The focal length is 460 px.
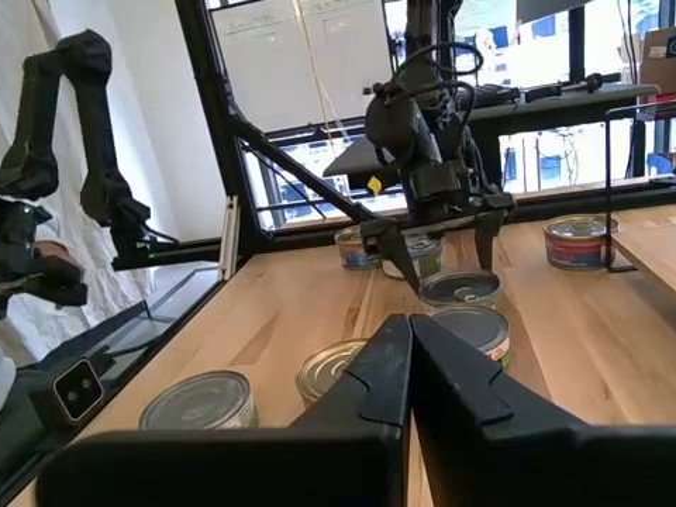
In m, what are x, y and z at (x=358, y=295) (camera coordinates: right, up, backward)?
(0.026, -0.050, -0.557)

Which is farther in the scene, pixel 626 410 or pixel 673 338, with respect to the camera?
pixel 673 338

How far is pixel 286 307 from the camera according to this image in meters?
0.56

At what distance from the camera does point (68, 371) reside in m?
0.42

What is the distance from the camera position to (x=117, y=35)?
7.871 ft

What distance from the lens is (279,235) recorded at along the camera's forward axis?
788mm

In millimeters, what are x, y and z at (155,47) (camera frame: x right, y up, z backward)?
(-925, 1051, -2390)

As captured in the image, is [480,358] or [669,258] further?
[669,258]

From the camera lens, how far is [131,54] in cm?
242.2

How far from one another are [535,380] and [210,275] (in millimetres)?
537

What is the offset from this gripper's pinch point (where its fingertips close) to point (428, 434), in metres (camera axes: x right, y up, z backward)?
(0.000, -0.015, 0.023)

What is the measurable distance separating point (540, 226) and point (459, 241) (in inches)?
4.90

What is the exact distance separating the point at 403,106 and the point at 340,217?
0.32 m

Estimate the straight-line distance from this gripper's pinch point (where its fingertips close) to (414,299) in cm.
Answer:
42.2

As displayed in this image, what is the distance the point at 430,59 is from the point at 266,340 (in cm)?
37.1

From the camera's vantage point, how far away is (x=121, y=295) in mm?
1786

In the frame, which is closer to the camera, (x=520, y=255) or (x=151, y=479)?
(x=151, y=479)

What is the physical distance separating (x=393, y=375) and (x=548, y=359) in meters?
0.35

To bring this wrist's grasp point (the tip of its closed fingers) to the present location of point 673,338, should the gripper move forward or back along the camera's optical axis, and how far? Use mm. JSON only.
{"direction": "forward", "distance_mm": 256}

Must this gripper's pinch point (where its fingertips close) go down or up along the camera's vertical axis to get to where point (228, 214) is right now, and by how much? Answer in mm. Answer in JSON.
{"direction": "up", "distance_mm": 79}

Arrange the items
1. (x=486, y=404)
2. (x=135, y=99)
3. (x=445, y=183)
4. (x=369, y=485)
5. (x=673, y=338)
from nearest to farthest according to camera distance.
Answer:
1. (x=369, y=485)
2. (x=486, y=404)
3. (x=673, y=338)
4. (x=445, y=183)
5. (x=135, y=99)

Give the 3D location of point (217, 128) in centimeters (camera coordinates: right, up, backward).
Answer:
(-17.9, 18.7, -70.0)

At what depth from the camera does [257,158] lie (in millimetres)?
726

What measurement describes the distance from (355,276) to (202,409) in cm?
30.5

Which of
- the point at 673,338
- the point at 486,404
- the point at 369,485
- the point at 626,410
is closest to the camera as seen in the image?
the point at 369,485

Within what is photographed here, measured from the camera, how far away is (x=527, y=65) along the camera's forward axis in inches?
81.22

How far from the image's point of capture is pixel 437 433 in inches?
3.13
